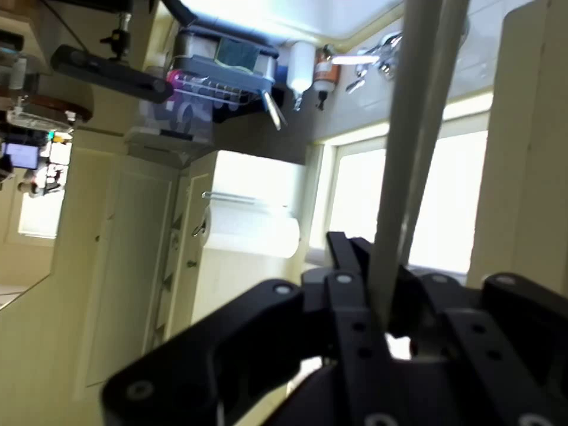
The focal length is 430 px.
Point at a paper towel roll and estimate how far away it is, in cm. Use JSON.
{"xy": [244, 228], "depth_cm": 131.0}
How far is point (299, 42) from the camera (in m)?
1.323
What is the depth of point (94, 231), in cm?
202.0
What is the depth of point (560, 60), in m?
0.317
